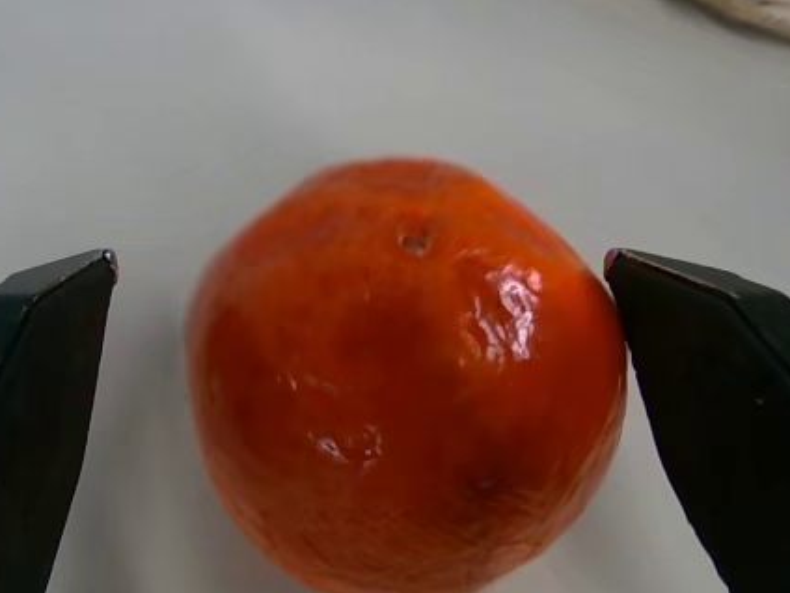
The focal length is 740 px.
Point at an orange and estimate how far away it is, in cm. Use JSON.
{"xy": [408, 375], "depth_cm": 8.8}
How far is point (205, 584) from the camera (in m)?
0.120
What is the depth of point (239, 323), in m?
0.099
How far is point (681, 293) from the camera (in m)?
0.081
